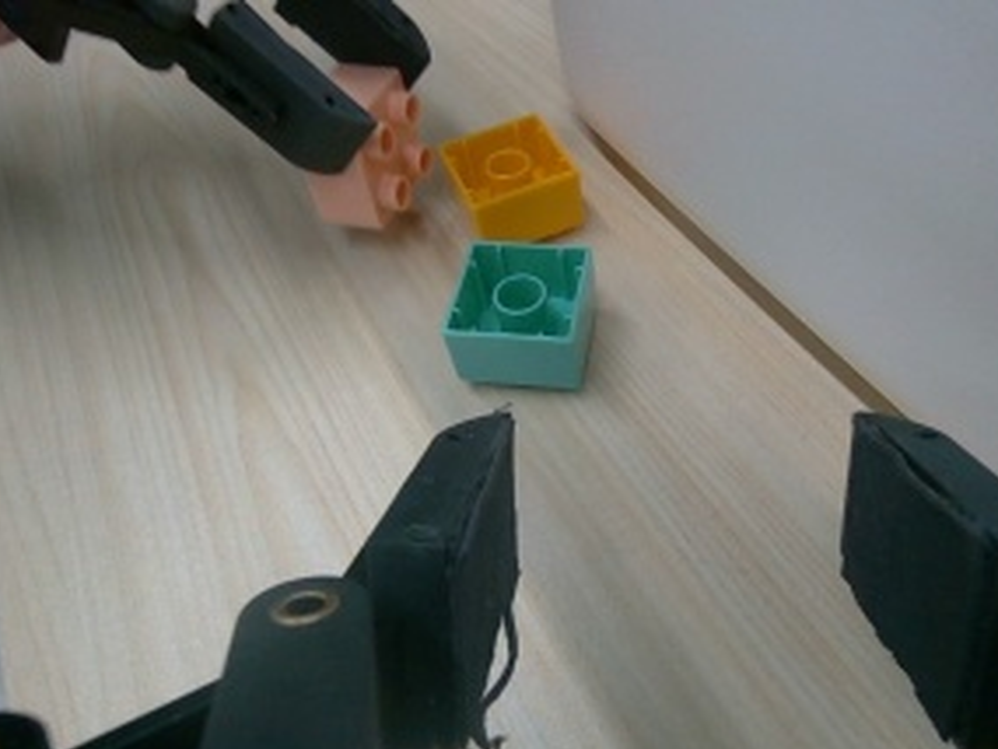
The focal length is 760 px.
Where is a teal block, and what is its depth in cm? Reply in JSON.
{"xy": [520, 313], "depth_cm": 18.2}
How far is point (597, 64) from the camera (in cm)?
21.6
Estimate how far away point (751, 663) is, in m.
0.154
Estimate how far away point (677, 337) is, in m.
0.203
